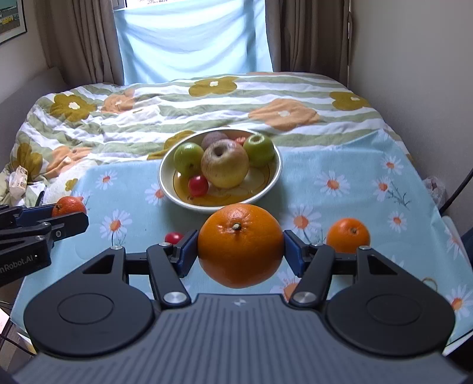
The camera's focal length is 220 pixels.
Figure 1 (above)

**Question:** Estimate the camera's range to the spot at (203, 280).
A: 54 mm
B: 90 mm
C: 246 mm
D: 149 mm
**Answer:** C: 246 mm

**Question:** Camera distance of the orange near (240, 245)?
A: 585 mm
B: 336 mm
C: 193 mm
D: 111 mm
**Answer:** D: 111 mm

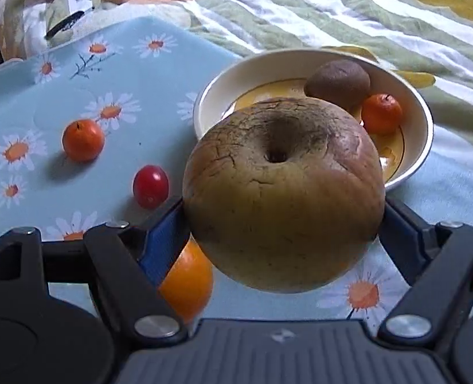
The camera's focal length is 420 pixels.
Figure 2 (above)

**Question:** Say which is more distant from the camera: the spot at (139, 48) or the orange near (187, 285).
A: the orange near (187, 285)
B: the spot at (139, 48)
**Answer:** B: the spot at (139, 48)

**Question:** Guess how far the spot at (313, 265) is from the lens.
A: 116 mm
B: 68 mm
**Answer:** A: 116 mm

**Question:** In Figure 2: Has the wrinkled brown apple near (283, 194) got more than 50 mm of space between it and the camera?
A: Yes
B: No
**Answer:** A: Yes

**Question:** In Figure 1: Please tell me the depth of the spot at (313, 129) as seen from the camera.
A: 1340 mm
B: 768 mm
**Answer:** B: 768 mm

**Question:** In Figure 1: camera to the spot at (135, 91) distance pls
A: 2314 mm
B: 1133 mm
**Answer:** B: 1133 mm

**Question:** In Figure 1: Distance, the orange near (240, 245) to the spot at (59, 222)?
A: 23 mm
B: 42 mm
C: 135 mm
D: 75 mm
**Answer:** C: 135 mm

